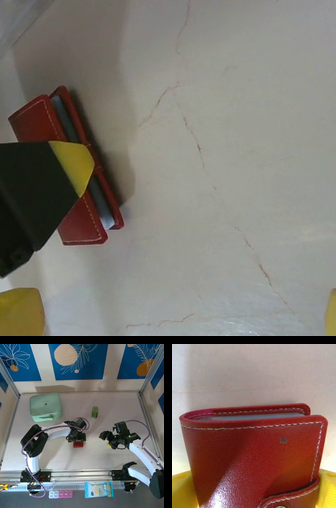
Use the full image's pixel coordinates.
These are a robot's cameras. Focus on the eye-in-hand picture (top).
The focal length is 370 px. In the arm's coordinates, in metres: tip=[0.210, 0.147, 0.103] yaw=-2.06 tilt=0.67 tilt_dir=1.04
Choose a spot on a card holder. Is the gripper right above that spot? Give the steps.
Card holder: at (83, 222)
Where the gripper would land: (316, 183)
Error right in the image ≈ -0.143 m
Error up in the image ≈ -0.067 m
Image right, in the arm's axes = (cos(yaw), sin(yaw)) = (cos(-2.06), sin(-2.06)) = (-0.470, -0.883)
Image up, in the arm's axes = (-sin(yaw), cos(yaw)) = (0.883, -0.470)
Move = error right × image right + error up × image up = -0.143 × (-0.470, -0.883) + (-0.067) × (0.883, -0.470) = (0.008, 0.158) m
Target = tip + move = (0.210, 0.147) + (0.008, 0.158) = (0.218, 0.305) m
Distance to move = √(0.008² + 0.158²) = 0.158 m
Lined up (within 0.02 m)? 0.158 ≥ 0.02, so no
